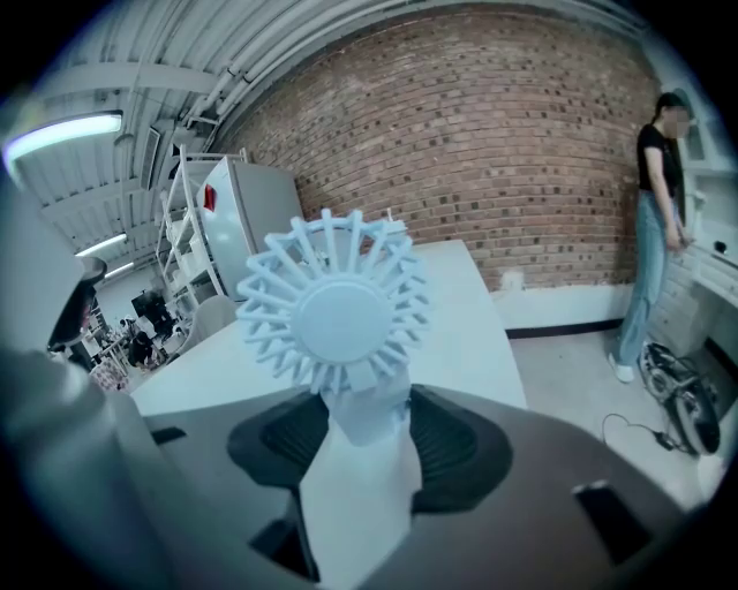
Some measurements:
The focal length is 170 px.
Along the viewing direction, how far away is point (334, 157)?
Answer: 101.1 cm
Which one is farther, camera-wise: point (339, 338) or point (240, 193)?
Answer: Point (240, 193)
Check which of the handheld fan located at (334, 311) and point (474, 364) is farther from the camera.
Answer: Point (474, 364)
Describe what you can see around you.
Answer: A light blue object with a round, spoked head is held between two dark gripper fingers above a white table. Behind it are a brick wall, a pale cabinet and white shelving under a ceiling with exposed pipes. A person in a dark top and blue jeans stands on the right.
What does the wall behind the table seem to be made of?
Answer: It seems to be made of brick.
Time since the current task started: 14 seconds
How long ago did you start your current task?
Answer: I started the current task 14 seconds ago.
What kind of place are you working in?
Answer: An indoor workspace or lab
